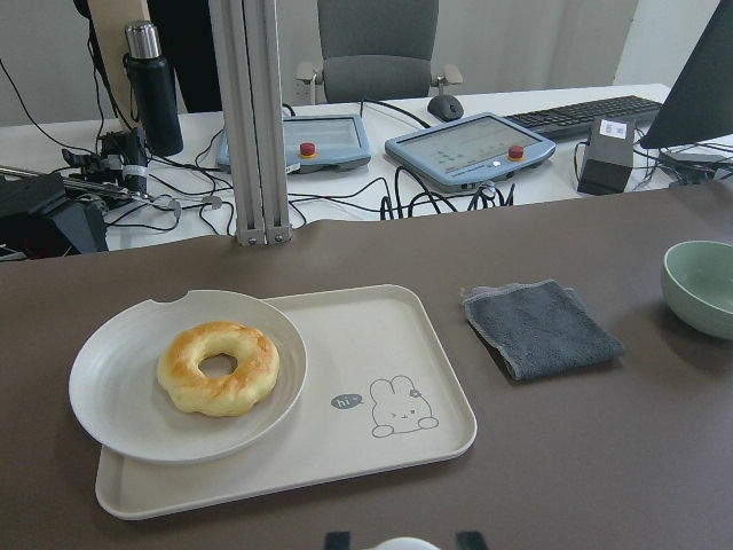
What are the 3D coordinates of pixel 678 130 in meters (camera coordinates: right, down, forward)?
(0.489, -0.232, 0.834)

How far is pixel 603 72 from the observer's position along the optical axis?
80.94 inches

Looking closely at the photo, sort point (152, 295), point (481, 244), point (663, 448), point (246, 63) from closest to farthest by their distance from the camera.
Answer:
point (663, 448)
point (246, 63)
point (152, 295)
point (481, 244)

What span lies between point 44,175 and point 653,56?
2.064m

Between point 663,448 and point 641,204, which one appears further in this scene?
point 641,204

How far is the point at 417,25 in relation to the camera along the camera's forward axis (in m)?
1.897

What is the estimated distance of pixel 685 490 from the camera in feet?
1.391

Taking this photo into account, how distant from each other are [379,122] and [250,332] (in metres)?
0.854

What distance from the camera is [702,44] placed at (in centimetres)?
71.7

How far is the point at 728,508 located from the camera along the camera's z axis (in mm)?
414

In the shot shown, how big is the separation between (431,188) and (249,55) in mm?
534

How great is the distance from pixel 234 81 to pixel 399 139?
602mm

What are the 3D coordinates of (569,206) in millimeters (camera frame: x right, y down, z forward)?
(291, -102, 767)

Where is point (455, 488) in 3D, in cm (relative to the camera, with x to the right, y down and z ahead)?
(6.9, 16.6, 42.1)

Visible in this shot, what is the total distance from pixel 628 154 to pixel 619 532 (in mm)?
784

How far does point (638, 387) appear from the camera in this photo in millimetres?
507

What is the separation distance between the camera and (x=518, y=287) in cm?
60.3

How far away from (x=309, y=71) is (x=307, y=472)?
71.94 inches

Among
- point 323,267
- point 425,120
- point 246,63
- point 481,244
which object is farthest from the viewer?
point 425,120

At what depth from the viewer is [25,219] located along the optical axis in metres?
0.668

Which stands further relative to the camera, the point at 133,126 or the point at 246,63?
the point at 133,126

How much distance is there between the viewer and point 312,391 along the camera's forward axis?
19.27 inches

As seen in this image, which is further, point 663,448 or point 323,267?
point 323,267
